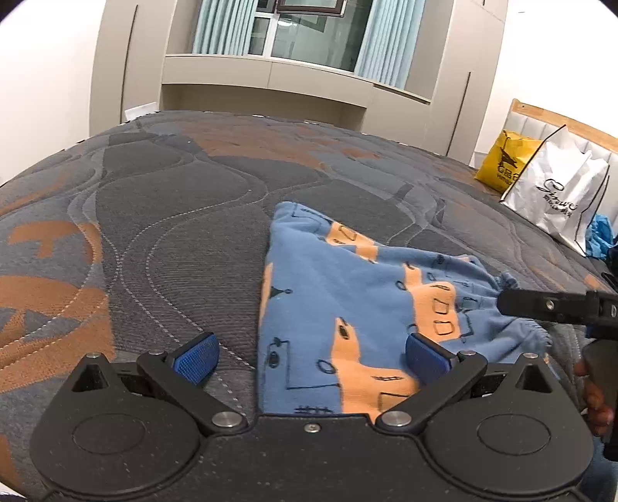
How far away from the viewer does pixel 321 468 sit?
0.154 feet

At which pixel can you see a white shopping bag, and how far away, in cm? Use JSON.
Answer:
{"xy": [556, 192], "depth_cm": 58.5}

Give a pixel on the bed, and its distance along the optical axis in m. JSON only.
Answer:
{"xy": [174, 216], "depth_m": 0.274}

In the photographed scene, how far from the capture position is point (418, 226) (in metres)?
0.391

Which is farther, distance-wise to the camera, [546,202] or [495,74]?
[495,74]

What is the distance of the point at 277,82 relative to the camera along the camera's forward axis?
1.501 m

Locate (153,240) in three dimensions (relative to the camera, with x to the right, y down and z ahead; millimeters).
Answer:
(-145, -23, 231)

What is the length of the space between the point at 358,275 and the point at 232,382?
0.096 meters

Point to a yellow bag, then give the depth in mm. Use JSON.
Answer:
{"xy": [506, 162], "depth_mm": 823}

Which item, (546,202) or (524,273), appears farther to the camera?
(546,202)

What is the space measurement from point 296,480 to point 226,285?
0.555 feet

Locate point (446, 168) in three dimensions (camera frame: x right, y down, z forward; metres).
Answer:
(0.539, -0.399, 1.046)

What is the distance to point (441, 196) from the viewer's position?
0.596 metres

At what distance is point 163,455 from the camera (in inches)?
1.79

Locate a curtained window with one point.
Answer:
(304,34)

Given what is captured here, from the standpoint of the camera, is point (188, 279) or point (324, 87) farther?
point (324, 87)

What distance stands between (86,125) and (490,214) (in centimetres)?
220.0

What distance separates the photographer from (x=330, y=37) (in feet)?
6.535

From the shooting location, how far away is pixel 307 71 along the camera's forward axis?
149.1 cm

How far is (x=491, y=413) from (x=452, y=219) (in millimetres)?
469

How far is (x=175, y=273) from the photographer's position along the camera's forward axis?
0.201 metres
